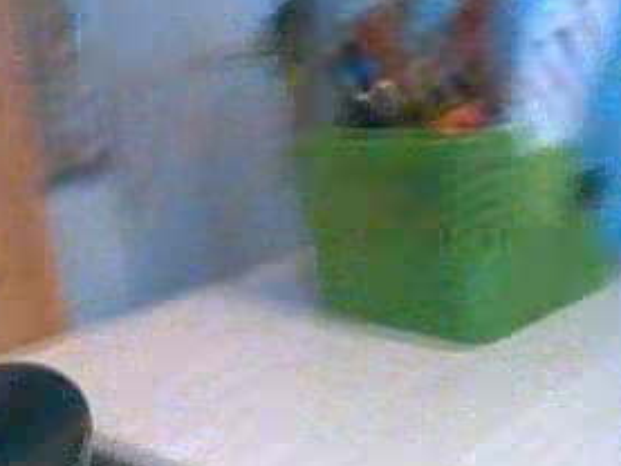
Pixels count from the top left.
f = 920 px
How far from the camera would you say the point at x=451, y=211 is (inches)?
19.8 inches
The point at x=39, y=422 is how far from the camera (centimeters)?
8.5 centimeters
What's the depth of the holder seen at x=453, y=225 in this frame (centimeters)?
50.3 centimeters
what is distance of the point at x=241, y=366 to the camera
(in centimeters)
55.8 centimeters
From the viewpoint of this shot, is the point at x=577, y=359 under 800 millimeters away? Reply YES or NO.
YES
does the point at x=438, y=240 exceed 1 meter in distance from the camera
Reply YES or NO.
NO
